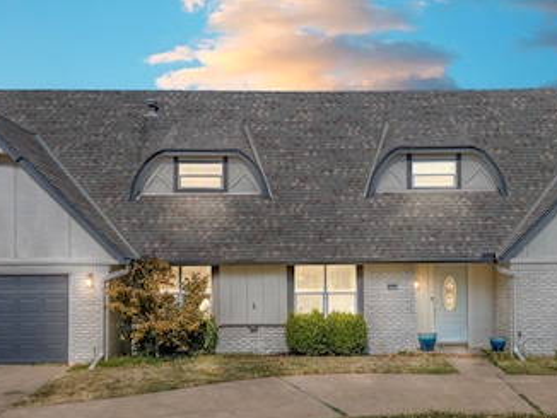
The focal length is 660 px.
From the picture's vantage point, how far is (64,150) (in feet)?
72.5

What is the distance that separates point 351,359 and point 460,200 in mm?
6284

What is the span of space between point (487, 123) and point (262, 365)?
11.8m

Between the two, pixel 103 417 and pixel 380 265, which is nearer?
pixel 103 417

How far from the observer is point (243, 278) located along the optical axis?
63.2 feet

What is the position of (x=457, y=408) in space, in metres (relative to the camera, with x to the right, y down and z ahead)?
(3.31, 3.71, 11.84)

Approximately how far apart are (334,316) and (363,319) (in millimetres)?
849

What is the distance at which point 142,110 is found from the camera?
2373 centimetres

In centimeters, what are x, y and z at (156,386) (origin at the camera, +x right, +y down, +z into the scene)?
(-263, 384, 1408)

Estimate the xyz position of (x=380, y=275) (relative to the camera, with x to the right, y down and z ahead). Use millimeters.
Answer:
(2967, 1951, 19022)

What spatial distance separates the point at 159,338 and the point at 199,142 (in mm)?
6372

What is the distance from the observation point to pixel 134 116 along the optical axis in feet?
77.0

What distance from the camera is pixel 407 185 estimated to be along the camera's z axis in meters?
20.7

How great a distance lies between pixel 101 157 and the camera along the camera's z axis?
71.9 ft

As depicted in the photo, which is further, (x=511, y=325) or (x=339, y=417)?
(x=511, y=325)

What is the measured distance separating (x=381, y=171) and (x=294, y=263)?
4.35 metres

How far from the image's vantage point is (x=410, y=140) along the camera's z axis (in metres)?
20.8

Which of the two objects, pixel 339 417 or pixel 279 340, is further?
pixel 279 340

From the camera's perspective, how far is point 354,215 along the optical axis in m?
19.9

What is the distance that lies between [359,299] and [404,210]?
312cm

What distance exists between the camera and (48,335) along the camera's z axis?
1762 centimetres
